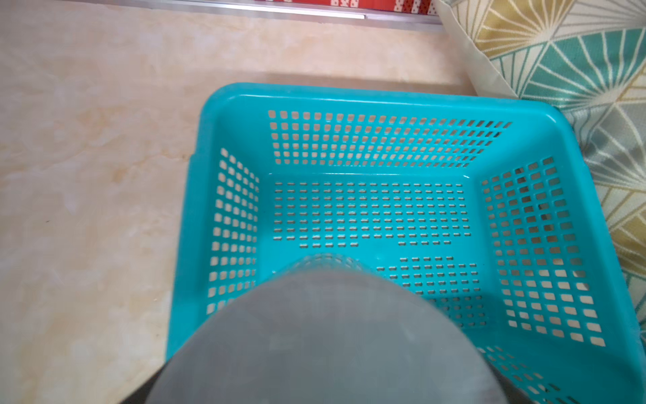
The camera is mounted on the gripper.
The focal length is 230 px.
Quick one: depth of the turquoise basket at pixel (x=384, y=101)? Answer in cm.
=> 20.5 cm
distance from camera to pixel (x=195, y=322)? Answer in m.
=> 0.146 m
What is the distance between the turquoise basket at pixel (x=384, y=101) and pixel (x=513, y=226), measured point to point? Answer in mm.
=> 210 mm
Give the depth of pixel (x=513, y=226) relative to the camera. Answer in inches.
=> 10.4 in
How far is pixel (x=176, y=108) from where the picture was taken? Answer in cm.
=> 28.8 cm
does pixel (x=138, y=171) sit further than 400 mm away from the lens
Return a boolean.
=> False
